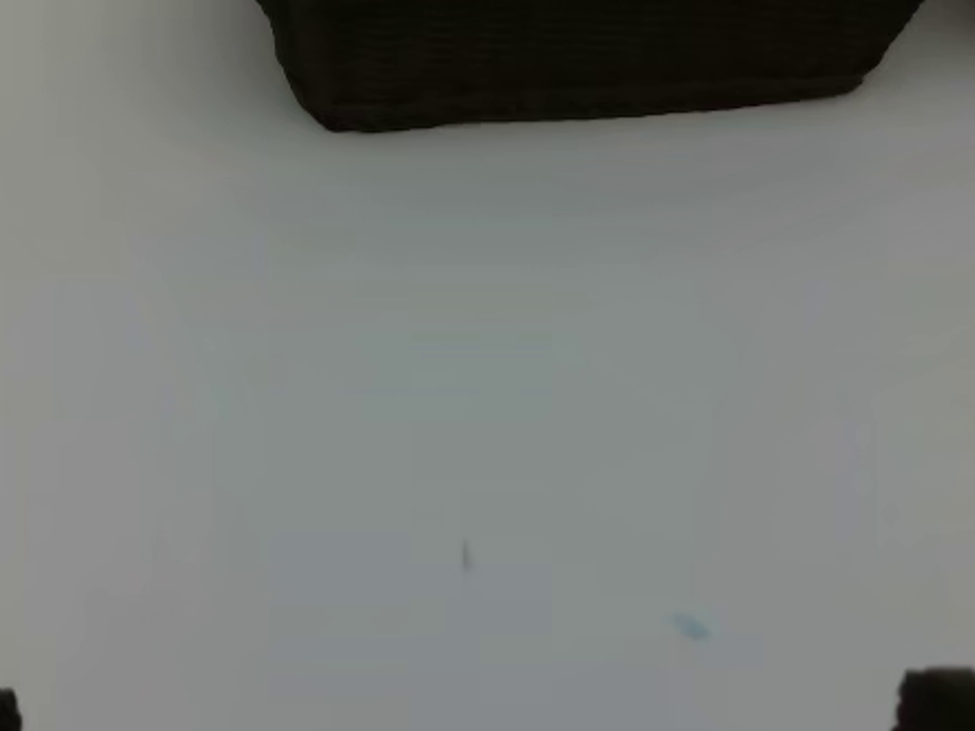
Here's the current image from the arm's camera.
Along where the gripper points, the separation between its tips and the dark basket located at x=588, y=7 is 0.40 metres.
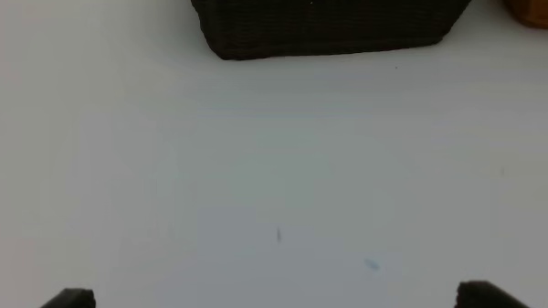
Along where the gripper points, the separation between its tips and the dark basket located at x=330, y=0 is 0.39 metres.
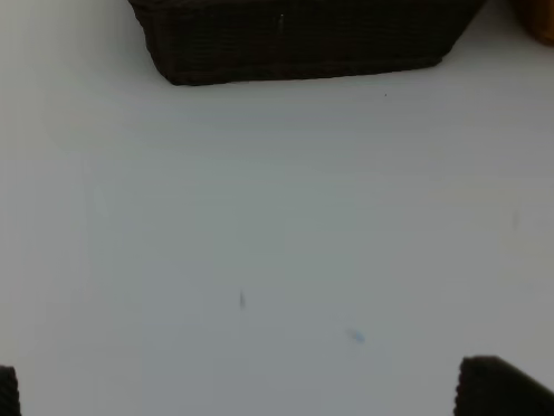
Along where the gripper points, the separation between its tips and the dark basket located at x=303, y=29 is 0.40 metres.
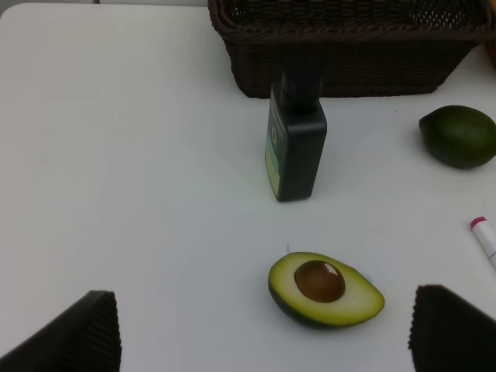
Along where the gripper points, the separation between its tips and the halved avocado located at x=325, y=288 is 0.20 metres.
